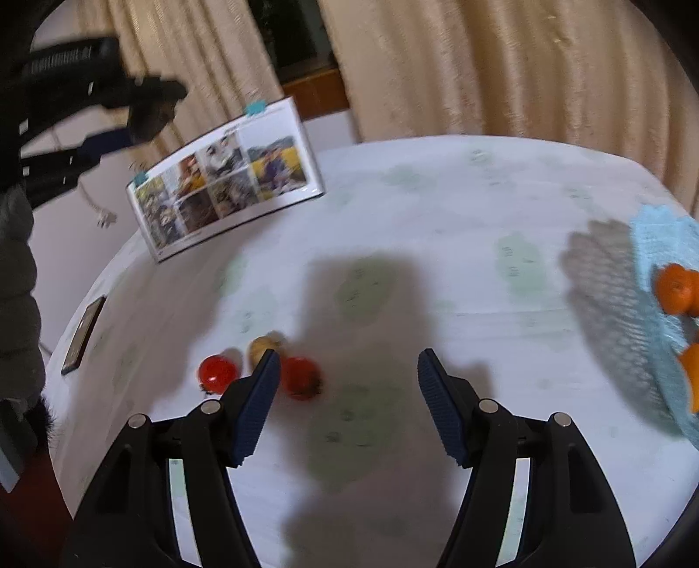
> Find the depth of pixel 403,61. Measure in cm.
40.8 centimeters
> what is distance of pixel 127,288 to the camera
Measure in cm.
34.1 centimeters
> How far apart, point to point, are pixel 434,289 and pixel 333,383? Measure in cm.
9.4 centimeters
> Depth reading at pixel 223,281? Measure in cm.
26.2 centimeters
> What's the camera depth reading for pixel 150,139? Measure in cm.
10.8 centimeters
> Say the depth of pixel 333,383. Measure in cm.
15.4 centimeters
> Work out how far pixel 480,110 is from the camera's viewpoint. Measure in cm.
47.9 centimeters
